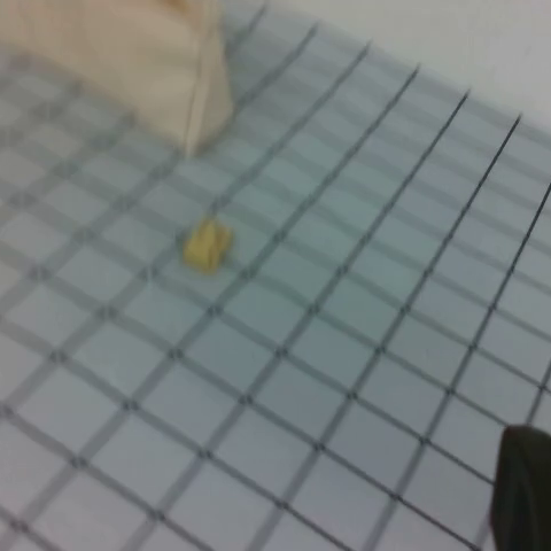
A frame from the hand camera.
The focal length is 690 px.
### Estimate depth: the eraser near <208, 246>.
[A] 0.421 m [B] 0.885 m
A

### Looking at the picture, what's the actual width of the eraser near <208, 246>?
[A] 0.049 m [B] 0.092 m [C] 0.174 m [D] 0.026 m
D

